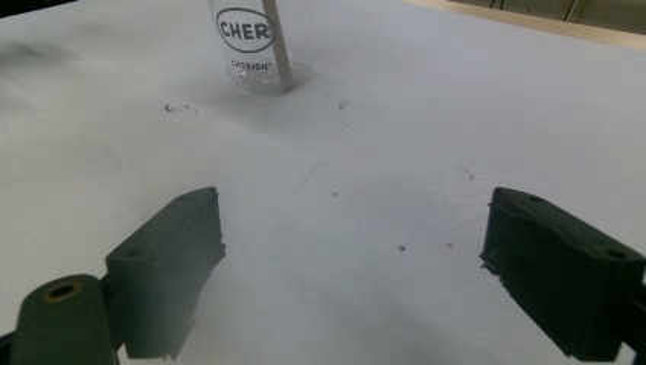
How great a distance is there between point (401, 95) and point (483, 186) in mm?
100

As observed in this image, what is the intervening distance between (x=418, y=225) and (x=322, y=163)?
0.221ft

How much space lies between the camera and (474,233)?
158 millimetres

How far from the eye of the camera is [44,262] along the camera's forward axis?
0.513 feet

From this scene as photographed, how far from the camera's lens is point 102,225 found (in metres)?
0.171

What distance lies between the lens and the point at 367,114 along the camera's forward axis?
0.232 meters

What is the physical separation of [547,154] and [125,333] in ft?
0.730

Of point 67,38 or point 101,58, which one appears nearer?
point 101,58

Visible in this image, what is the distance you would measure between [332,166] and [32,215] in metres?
0.166

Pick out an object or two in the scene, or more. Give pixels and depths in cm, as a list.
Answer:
- cup [255, 58]: 23.2 cm

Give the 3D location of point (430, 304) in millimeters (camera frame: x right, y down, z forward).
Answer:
(44, 50, 134)

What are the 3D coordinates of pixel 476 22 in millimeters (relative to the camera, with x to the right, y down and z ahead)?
(162, -169, 344)

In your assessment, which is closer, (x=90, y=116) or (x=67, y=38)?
(x=90, y=116)

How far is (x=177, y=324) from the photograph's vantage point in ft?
0.236

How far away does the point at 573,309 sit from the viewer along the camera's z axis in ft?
0.222

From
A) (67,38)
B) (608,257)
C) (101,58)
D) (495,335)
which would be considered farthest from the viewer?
(67,38)

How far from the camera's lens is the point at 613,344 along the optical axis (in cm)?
6.5

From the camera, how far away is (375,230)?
0.162m
